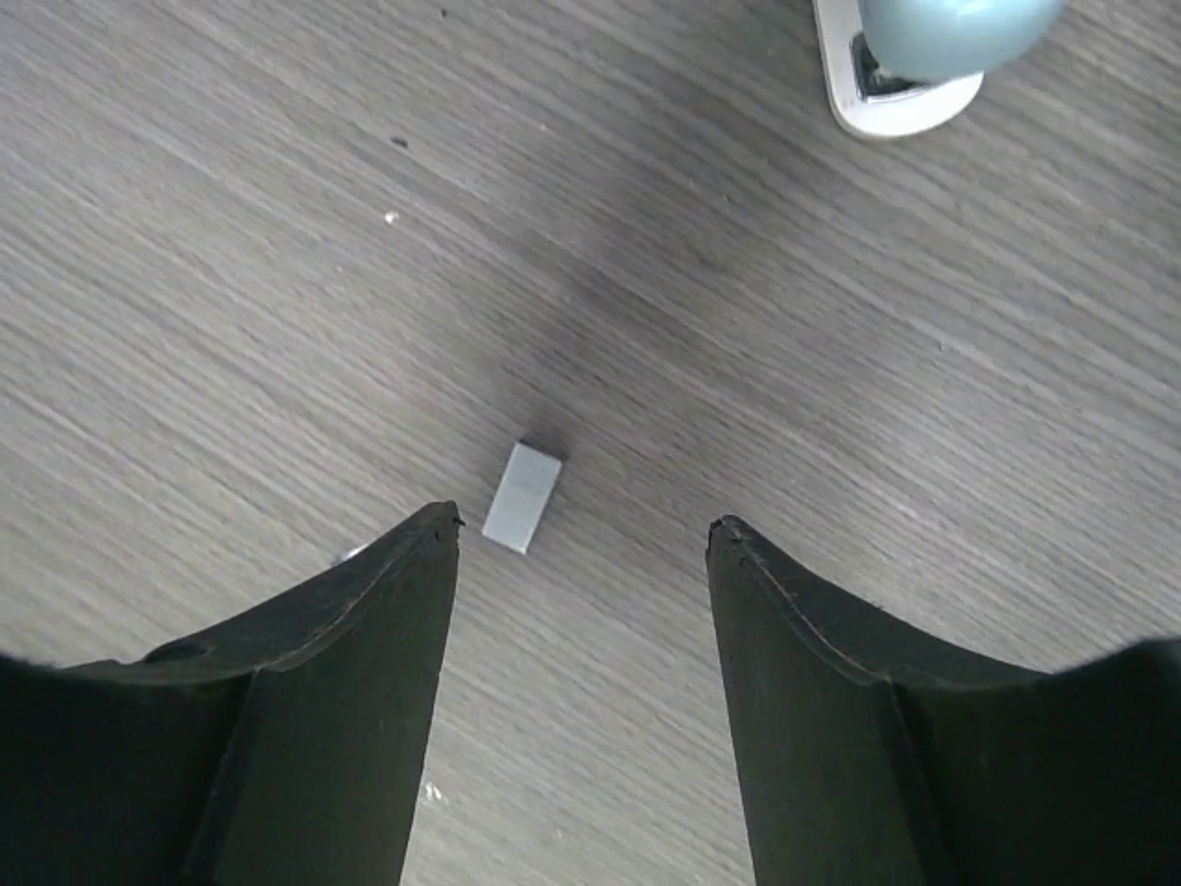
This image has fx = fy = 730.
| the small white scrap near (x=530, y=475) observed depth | 18 centimetres |
